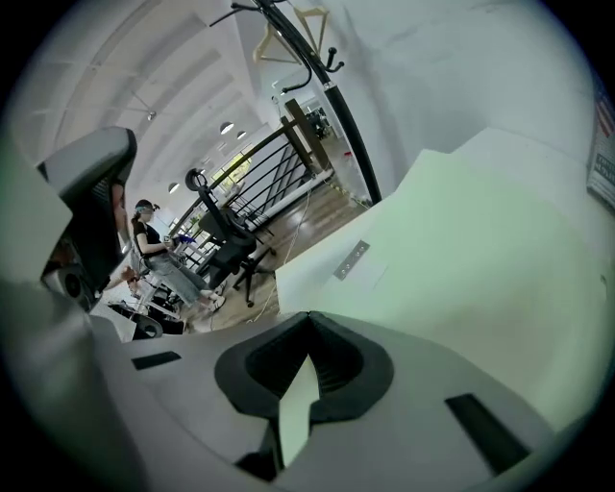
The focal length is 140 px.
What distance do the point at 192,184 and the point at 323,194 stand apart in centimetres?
151.3

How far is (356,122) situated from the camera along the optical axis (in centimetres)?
66.7

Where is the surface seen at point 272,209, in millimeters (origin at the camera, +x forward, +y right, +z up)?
(2258, -571, 512)

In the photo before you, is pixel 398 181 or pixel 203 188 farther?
pixel 203 188

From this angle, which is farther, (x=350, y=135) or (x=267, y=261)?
(x=267, y=261)

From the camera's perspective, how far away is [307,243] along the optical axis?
1.51 metres

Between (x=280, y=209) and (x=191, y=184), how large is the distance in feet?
4.84

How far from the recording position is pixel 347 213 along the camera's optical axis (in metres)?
1.44

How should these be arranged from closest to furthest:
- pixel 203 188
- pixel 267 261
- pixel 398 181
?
pixel 398 181, pixel 203 188, pixel 267 261

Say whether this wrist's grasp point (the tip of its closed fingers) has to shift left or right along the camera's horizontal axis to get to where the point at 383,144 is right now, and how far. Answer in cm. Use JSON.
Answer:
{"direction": "right", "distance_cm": 39.1}

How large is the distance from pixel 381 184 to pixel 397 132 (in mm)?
422

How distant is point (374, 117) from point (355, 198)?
0.97 m

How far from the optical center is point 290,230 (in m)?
1.83

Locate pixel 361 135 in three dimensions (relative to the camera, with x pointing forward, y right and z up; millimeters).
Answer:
(721, 316, 627)

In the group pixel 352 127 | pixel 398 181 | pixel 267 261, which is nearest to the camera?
pixel 352 127

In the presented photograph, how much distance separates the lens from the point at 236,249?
46.00 inches

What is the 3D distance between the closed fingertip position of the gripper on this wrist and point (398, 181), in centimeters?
86.9

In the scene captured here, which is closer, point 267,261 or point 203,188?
point 203,188

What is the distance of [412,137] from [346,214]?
3.369 ft

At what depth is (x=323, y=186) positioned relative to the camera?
6.780ft

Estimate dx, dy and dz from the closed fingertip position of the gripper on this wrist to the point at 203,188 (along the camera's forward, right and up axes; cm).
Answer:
(81.7, -78.4, 45.4)

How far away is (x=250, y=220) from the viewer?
2246 millimetres

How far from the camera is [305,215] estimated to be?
6.070 feet

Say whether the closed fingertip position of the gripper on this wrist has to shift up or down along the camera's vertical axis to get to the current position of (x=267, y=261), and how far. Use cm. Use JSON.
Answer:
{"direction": "down", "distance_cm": 18.6}

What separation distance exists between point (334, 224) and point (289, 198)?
1.08 m

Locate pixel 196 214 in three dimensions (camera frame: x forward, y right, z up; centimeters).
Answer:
(160.4, -144.9, 35.3)

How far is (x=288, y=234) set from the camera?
1.78 m
